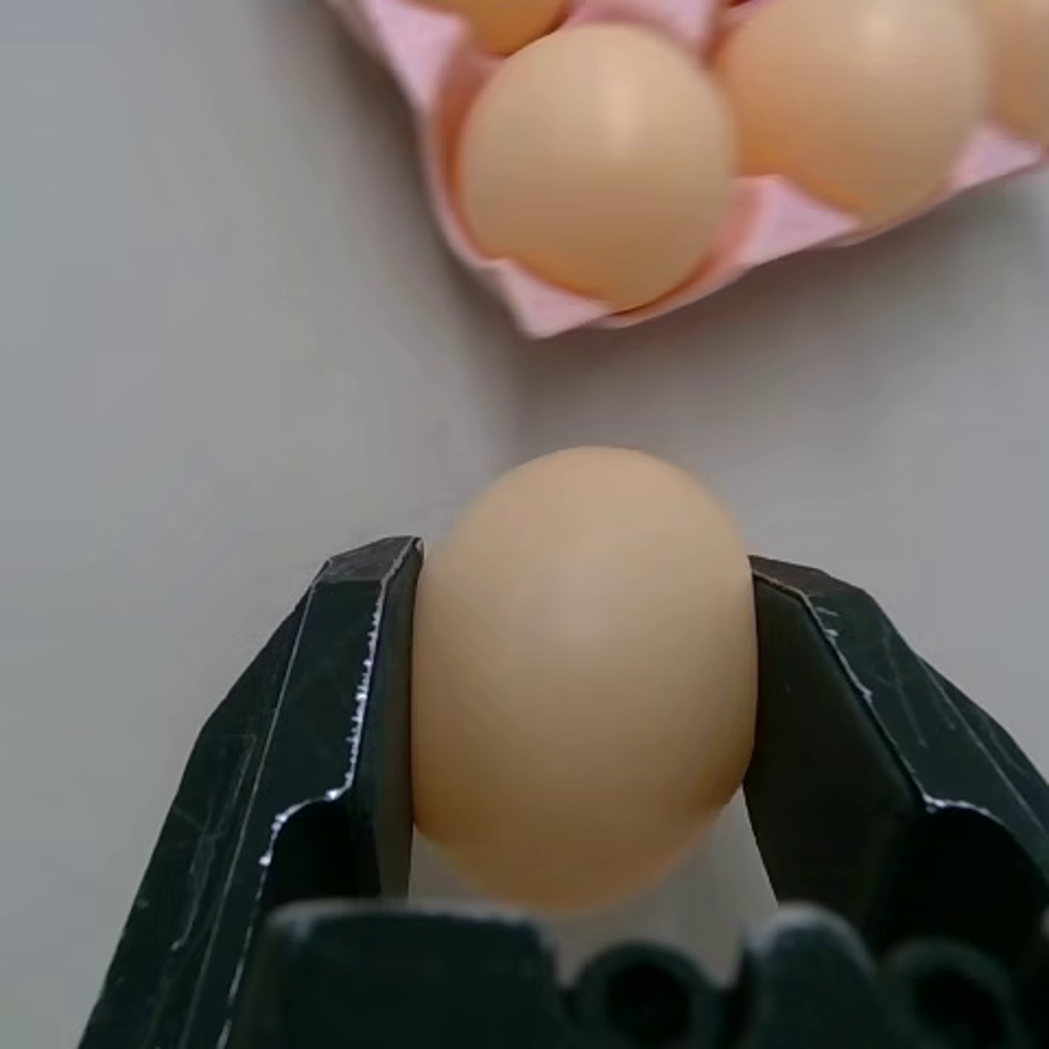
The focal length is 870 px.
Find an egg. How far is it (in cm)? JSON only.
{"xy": [595, 143], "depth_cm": 11.0}
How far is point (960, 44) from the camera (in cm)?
12.7
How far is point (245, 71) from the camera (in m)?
0.149
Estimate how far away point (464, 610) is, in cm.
8.3
